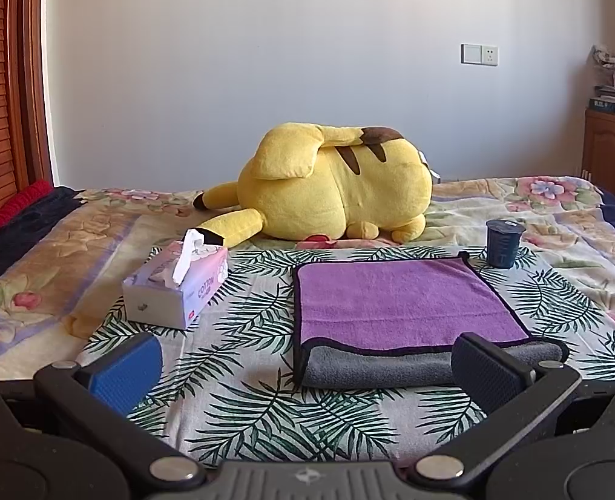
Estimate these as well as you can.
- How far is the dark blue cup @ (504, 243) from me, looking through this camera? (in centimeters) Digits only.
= 66.0
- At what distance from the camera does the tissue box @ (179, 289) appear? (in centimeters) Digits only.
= 50.0
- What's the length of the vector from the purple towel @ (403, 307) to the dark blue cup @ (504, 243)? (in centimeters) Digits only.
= 22.6
